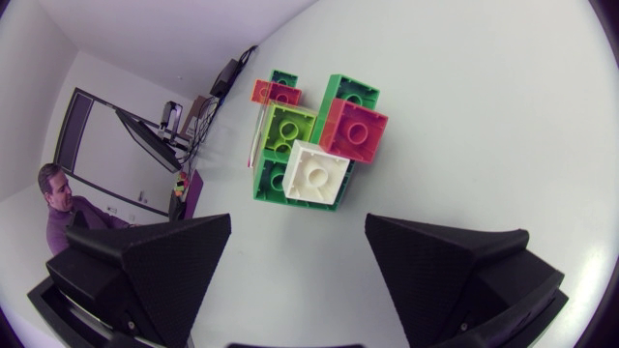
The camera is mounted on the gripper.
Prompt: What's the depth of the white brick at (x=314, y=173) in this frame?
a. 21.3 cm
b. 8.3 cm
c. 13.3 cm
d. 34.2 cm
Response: c

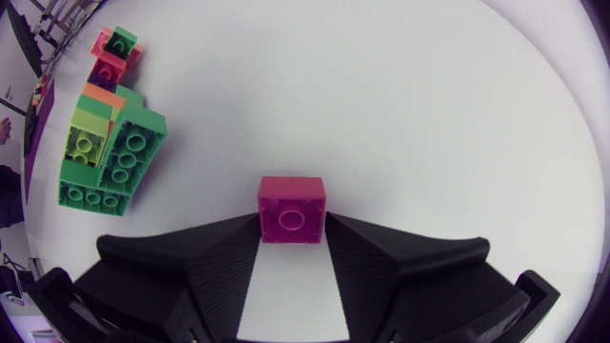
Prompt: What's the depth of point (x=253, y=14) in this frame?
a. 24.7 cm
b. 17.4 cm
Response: b

